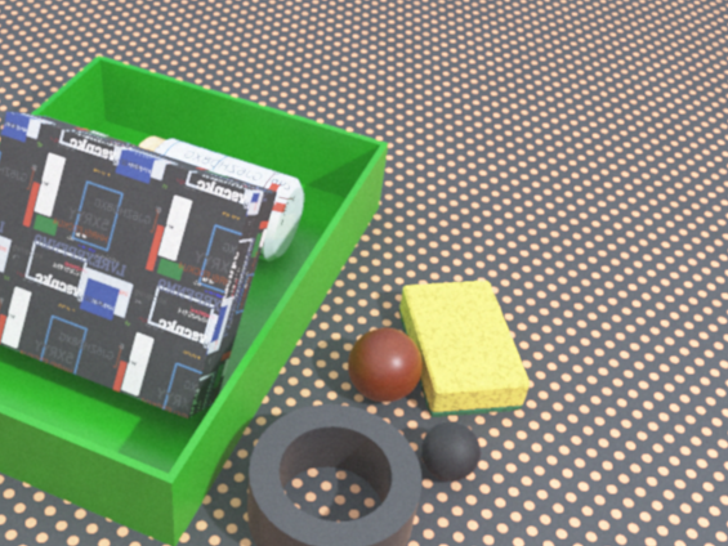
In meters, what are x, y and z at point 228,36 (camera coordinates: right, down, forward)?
(-0.156, -0.273, 1.145)

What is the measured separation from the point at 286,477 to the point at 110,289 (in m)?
0.18

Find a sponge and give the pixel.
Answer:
(463, 349)

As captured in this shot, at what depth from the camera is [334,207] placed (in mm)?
938

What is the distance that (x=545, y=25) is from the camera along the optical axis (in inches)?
48.65

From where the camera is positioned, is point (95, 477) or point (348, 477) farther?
point (348, 477)

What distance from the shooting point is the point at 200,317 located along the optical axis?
695 millimetres

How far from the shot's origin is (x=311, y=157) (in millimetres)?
934

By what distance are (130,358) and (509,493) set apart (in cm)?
29.0

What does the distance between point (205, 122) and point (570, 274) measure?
37.0 centimetres

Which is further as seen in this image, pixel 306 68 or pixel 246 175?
pixel 306 68

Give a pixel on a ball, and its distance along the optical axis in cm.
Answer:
[384,365], 74.1 cm

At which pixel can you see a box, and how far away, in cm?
[114, 262], 70.7 cm

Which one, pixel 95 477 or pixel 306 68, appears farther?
pixel 306 68

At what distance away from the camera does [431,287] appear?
2.728ft

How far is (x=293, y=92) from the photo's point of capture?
1.08 metres

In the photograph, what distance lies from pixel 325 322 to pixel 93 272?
208 mm

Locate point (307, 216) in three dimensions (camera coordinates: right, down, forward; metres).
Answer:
(-0.053, -0.052, 0.925)

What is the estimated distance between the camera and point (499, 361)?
0.78 m

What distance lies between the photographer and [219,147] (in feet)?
3.17
